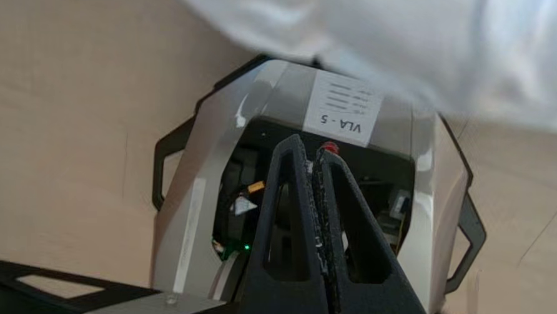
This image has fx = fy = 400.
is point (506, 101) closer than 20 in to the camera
yes
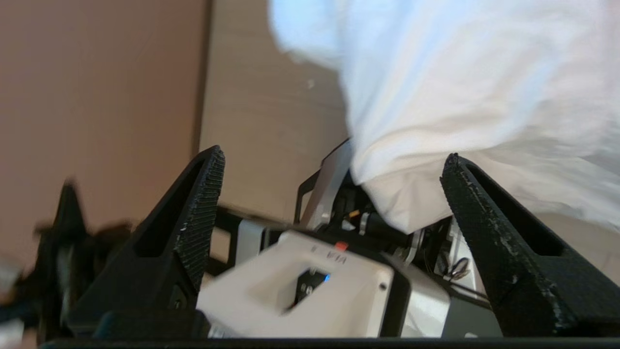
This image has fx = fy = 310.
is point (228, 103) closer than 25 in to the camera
no
